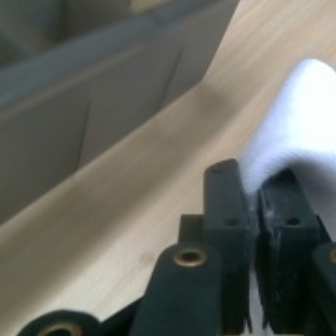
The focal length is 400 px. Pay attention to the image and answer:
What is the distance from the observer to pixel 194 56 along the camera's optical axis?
202 millimetres

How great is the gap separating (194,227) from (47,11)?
0.534ft

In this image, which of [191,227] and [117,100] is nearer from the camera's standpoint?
[191,227]

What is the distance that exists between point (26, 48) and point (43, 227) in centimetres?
6.9

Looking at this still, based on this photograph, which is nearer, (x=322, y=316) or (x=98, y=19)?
(x=322, y=316)

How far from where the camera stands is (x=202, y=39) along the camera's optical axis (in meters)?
0.19

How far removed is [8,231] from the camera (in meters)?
0.16

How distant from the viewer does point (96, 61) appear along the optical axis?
115 millimetres

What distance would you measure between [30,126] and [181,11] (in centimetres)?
6.4

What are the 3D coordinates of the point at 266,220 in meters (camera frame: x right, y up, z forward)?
(0.021, -0.011, 0.082)

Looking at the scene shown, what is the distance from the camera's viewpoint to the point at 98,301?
15.2 cm

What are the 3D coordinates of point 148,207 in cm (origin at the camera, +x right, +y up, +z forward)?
(-0.8, -1.8, 18.3)

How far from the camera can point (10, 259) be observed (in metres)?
0.15

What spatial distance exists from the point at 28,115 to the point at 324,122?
8.4cm

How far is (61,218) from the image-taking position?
0.17 m

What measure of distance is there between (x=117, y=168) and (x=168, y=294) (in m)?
0.13

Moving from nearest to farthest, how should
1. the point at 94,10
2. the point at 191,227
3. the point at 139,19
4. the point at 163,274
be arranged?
the point at 163,274 < the point at 191,227 < the point at 139,19 < the point at 94,10

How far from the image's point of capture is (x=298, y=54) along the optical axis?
30.3 centimetres

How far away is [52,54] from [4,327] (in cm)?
9.2

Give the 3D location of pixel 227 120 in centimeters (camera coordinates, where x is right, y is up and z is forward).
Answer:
(3.6, 2.8, 23.3)

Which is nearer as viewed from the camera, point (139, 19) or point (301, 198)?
point (301, 198)

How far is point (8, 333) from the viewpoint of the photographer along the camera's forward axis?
5.46 inches

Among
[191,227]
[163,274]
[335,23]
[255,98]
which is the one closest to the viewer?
[163,274]
